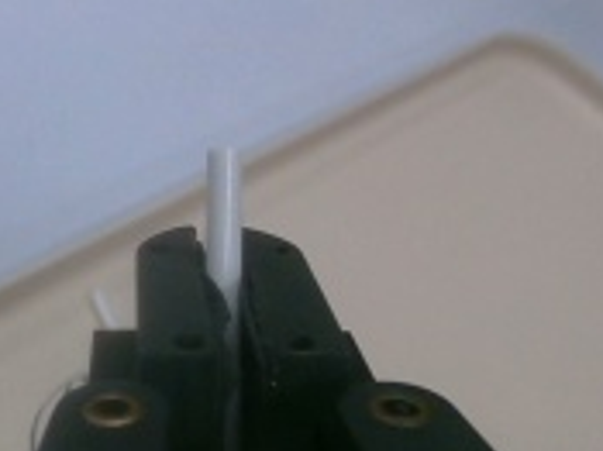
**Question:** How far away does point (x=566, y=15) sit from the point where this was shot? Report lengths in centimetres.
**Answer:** ~49.2 cm

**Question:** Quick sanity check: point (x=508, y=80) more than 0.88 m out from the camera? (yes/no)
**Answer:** no

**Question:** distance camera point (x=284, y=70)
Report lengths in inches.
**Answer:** ~14.3 in

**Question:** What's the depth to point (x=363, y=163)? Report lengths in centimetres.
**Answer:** ~33.6 cm

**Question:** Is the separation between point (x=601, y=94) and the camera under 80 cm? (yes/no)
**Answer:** yes

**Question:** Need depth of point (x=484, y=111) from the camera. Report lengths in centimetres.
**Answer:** ~39.2 cm

